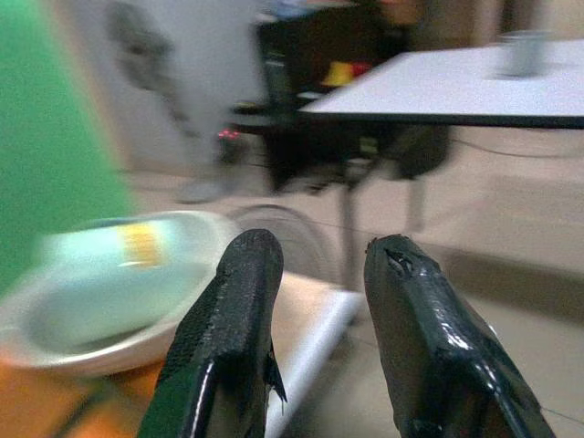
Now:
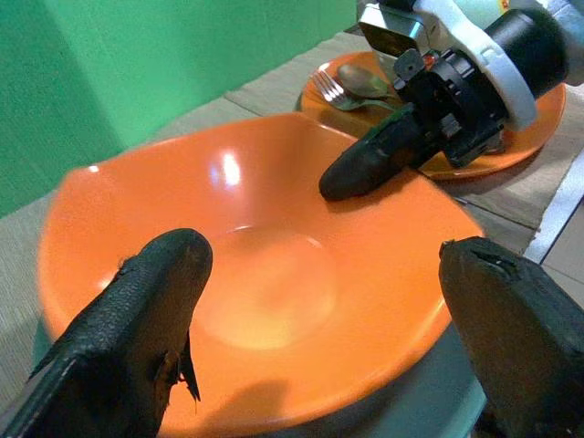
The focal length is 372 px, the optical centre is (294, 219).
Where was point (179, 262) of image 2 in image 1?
on the gripper
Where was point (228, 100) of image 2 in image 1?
out of view
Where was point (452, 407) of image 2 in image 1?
out of view
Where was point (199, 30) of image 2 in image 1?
out of view
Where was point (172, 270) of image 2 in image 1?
on the gripper
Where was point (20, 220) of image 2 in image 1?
out of view
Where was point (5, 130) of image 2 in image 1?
out of view
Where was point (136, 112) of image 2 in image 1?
out of view
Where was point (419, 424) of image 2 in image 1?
out of view
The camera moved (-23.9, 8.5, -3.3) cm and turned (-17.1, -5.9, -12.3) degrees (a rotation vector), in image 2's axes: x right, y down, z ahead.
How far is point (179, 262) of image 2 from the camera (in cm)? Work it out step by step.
In image 1: it moves with the camera, so can't triangulate
Estimated depth: about 8.1 cm
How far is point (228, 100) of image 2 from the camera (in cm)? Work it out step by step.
In image 1: out of view, so can't triangulate
Estimated depth: about 41.2 cm
